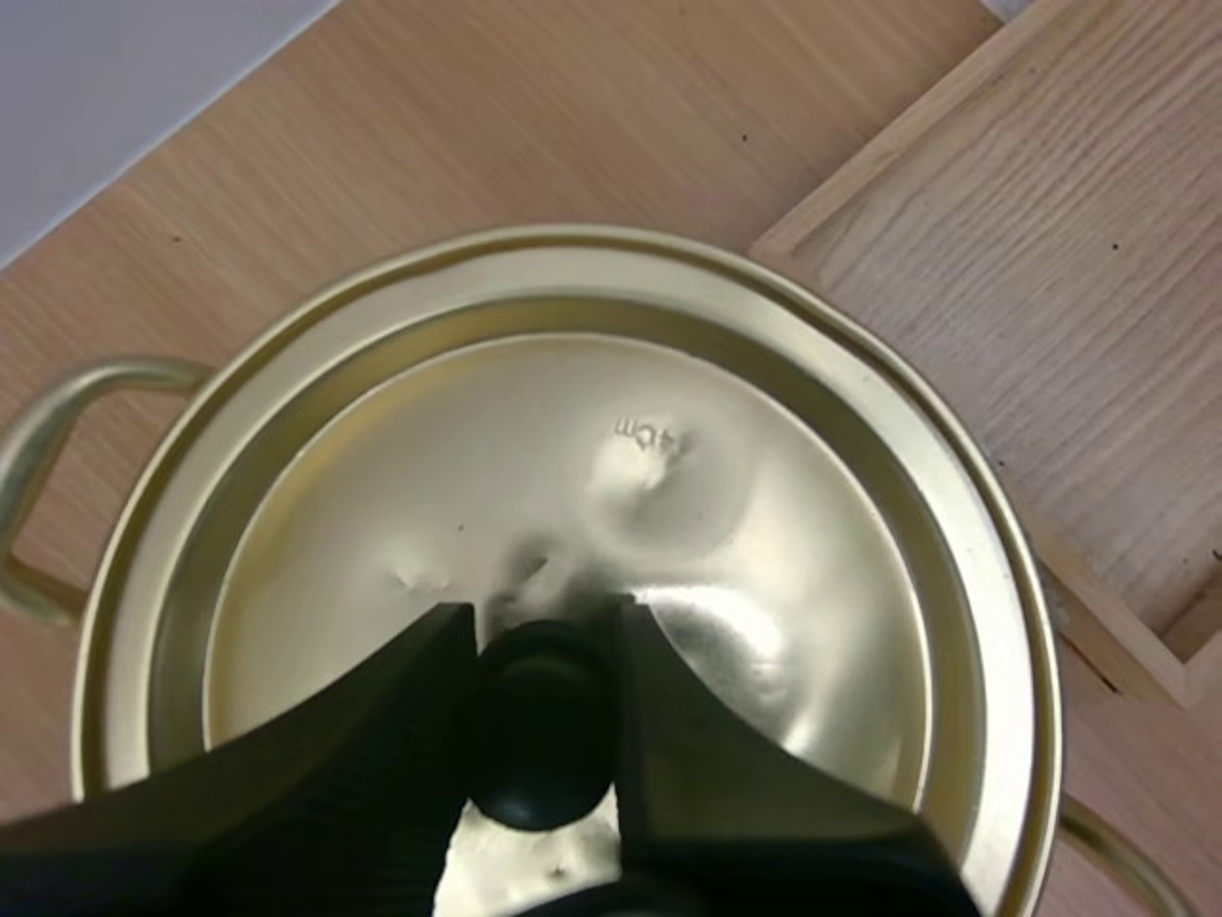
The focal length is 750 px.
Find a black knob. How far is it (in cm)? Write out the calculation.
Pixel: (545, 723)
Endpoints: (535, 623), (535, 831)
Apparent span = 831 - 623 = 208 px
Real span ≈ 3.2 cm
Depth = focal length × real span / apparent span = 750 × 3.2 / 208 = 11.5 cm
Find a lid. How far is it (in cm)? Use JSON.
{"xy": [764, 554], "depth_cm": 14.0}
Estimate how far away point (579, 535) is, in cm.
14.1
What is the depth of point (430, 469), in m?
0.142
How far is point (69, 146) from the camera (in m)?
0.220
